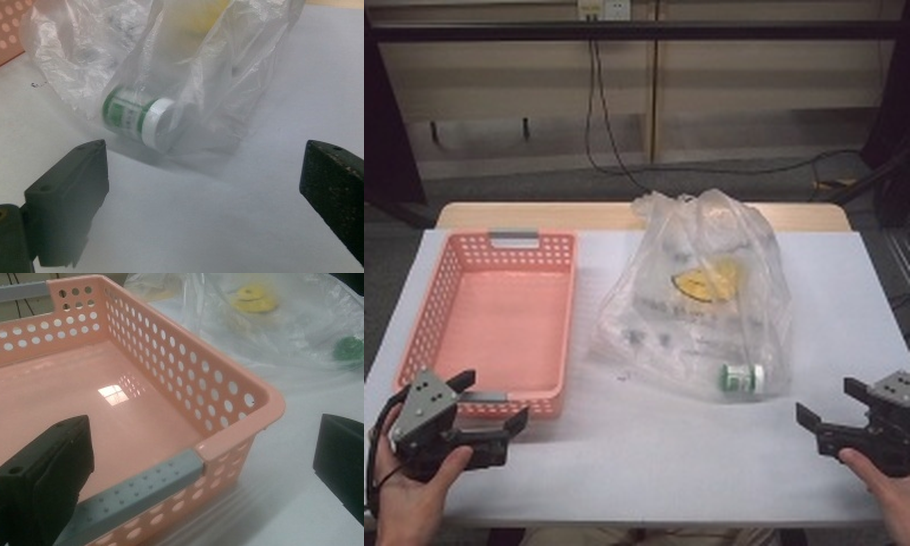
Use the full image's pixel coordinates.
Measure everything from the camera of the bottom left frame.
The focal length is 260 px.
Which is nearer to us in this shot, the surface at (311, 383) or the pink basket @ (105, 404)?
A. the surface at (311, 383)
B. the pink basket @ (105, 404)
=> B.
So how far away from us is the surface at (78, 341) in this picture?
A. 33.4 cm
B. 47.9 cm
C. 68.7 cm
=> A.
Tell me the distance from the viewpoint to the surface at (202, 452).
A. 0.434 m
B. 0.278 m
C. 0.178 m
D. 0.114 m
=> D.
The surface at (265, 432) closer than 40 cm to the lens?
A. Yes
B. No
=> A.
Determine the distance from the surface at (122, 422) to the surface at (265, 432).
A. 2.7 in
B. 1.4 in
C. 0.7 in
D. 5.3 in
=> D.
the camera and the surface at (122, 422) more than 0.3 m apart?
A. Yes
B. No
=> B.
